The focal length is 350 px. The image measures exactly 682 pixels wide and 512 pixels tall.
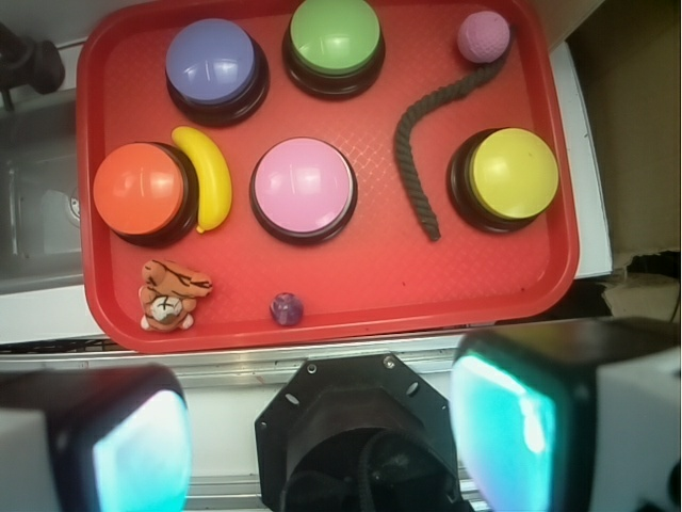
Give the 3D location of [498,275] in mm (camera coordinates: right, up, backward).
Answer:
(146, -12, -291)

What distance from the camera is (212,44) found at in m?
0.257

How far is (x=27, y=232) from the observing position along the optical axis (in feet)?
0.948

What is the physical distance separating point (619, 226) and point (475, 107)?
168mm

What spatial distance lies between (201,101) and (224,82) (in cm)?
2.2

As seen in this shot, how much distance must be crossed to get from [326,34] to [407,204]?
14.7 centimetres

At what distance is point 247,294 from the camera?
0.944ft

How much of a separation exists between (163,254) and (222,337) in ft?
0.277

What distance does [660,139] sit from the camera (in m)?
0.254

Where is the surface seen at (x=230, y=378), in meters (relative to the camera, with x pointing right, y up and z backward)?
(-0.073, -0.091, -0.271)

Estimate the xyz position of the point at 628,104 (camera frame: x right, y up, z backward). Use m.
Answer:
(0.266, 0.137, -0.278)

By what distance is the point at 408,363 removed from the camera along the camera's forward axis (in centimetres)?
27.7

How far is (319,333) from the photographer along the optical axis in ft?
0.901

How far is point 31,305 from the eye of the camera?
0.933 ft

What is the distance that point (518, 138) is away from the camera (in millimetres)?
265

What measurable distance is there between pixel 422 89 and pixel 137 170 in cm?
23.9

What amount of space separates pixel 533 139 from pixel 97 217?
353mm

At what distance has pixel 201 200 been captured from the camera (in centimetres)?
27.0
